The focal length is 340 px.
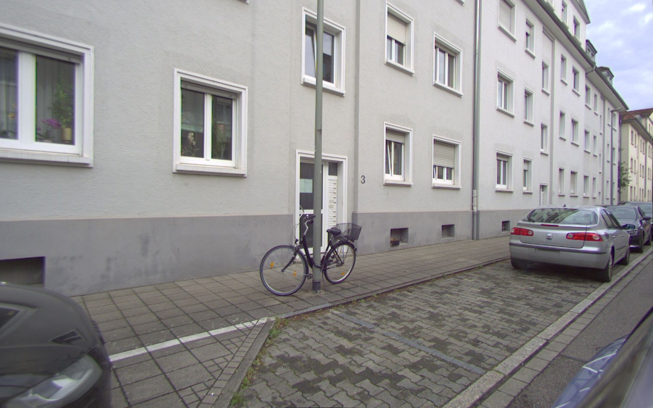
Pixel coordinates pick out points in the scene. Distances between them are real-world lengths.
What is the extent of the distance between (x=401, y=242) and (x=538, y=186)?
10.8 meters

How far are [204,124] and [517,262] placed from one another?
7.10 m

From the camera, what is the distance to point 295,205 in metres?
7.20

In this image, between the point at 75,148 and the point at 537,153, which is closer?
the point at 75,148

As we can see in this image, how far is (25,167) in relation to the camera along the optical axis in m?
4.25

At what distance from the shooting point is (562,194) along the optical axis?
18797 mm

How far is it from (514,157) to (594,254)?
9175 millimetres

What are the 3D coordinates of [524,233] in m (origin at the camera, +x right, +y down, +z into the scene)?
(4.19, 0.66, 6.99)

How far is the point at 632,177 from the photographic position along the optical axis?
122 ft

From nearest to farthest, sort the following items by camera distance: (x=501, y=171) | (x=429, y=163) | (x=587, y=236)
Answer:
(x=587, y=236)
(x=429, y=163)
(x=501, y=171)

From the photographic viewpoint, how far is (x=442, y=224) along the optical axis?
1076 cm

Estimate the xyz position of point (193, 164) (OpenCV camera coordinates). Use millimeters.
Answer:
(-2234, -604, 5853)

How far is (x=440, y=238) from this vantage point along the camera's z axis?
10.6 meters

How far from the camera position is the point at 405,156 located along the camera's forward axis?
9.80 metres

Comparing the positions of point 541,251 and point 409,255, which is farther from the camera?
point 409,255

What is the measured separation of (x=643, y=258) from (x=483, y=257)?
451 centimetres

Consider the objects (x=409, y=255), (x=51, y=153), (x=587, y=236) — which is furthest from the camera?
(x=409, y=255)

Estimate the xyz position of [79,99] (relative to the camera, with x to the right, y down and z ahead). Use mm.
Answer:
(-3420, -1360, 4762)

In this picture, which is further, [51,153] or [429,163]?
[429,163]

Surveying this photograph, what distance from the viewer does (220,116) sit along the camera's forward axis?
6390 millimetres

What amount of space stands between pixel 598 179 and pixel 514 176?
1755 cm

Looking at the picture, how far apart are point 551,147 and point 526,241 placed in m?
14.0

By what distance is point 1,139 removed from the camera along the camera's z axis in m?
4.28
